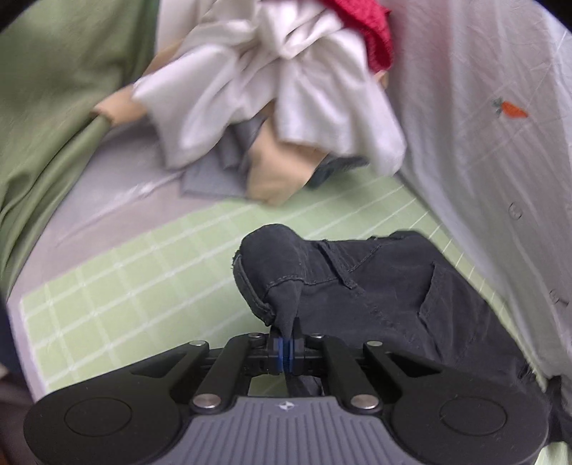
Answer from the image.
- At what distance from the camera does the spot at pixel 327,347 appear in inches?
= 3.6
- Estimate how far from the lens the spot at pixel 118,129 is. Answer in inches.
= 14.0
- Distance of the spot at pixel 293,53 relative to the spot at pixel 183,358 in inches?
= 11.4
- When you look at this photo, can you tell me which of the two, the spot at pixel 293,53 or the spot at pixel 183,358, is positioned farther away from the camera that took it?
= spot at pixel 293,53
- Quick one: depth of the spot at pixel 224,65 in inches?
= 9.4
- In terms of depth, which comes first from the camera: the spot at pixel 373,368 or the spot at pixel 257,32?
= spot at pixel 373,368
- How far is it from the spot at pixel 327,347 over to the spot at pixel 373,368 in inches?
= 0.8
